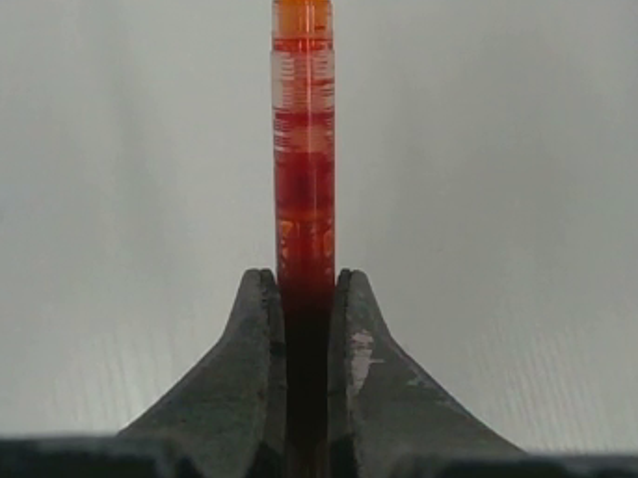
What's the depth of point (564, 244) in this frame?
Options: 14.1 centimeters | 30.7 centimeters | 66.9 centimeters | 6.5 centimeters
Answer: 30.7 centimeters
Estimate the extra distance from the camera to point (596, 406) compared with point (326, 330).
Options: 4.6 centimeters | 2.3 centimeters | 18.2 centimeters | 9.2 centimeters
Answer: 18.2 centimeters
How far from the camera would you say point (186, 408) is?
Options: 17.3 centimeters | 8.8 centimeters
Answer: 8.8 centimeters
What's the distance to point (624, 51) from the camera position?
Options: 15.5 centimeters | 31.6 centimeters
Answer: 31.6 centimeters
Distance, point (564, 244) to point (186, 408)?
Options: 37.4 centimeters | 24.5 centimeters
Answer: 24.5 centimeters
